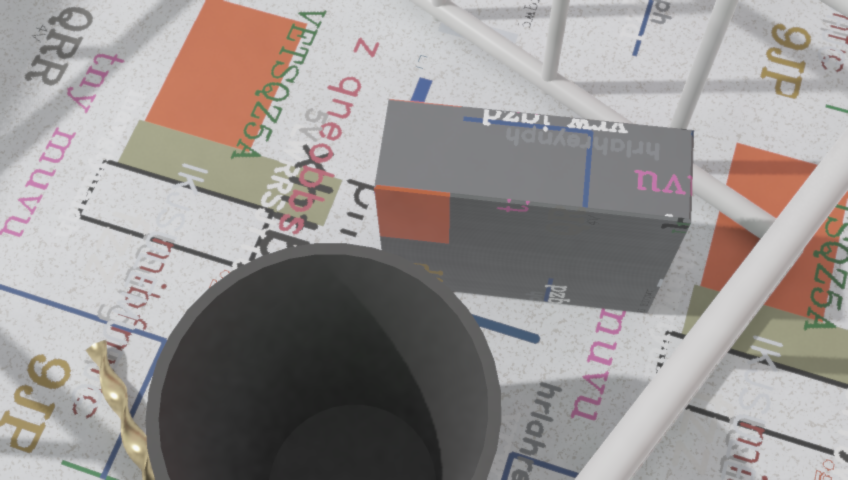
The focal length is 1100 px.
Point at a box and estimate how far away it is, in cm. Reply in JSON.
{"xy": [534, 202], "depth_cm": 29.5}
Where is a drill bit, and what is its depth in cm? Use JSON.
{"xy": [120, 407], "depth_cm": 33.9}
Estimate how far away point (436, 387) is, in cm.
29.8
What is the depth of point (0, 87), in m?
0.395
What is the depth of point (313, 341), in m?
0.302
